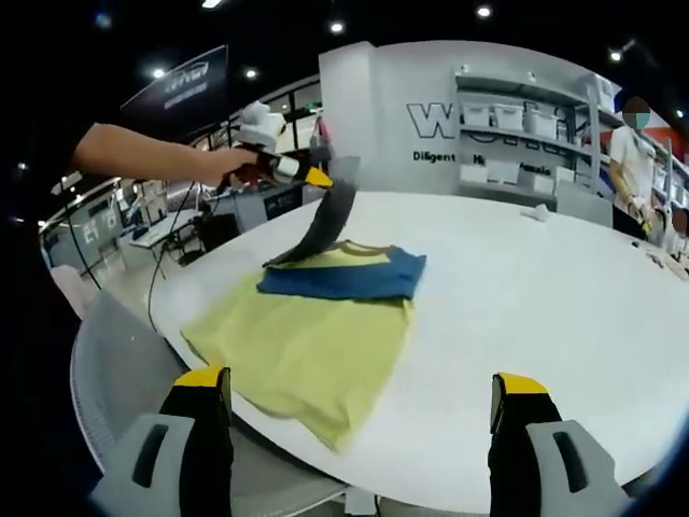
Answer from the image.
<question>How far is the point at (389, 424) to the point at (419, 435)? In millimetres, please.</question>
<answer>33</answer>
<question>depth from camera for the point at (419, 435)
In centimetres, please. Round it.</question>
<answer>17</answer>
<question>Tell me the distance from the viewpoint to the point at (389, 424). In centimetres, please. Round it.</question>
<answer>19</answer>
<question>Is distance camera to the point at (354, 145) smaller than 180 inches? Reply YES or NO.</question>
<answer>YES</answer>
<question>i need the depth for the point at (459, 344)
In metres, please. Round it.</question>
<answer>0.27</answer>
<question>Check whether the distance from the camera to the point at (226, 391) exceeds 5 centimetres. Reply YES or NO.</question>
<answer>YES</answer>
